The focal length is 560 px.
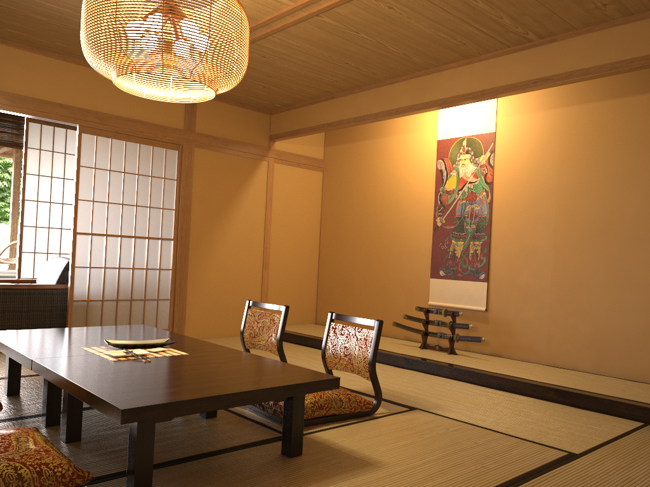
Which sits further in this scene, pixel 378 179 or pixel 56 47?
pixel 378 179

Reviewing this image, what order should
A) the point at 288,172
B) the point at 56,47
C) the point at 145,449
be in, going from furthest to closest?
the point at 288,172 > the point at 56,47 > the point at 145,449

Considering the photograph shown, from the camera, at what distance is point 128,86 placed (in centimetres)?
290

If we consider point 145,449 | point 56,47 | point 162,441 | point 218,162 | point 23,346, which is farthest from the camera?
point 218,162

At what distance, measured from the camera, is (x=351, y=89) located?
5335mm

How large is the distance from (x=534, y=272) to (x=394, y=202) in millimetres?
1732

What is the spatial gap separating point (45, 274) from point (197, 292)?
1.48 metres

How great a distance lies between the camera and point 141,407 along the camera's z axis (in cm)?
188

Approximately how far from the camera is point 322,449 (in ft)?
8.52

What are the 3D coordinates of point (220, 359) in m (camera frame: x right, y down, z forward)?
(-0.52, 0.52, 2.78)

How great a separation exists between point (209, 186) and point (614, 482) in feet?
14.7

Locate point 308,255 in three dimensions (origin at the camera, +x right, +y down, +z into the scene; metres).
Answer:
(-0.20, 0.01, 6.70)

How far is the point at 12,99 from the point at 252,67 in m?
1.95

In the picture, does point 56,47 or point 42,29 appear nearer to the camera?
point 42,29

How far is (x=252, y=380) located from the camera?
2.36 metres

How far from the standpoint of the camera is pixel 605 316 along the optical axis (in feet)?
14.3

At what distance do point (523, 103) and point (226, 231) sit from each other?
314 cm

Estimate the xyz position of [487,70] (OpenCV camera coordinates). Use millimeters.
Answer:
(1230, -1397, 4268)

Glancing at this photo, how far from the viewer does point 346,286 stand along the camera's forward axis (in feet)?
21.1

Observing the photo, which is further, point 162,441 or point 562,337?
point 562,337

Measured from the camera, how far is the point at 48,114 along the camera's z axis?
4.71m

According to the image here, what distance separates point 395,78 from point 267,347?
2600 mm

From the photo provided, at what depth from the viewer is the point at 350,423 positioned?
9.92 ft
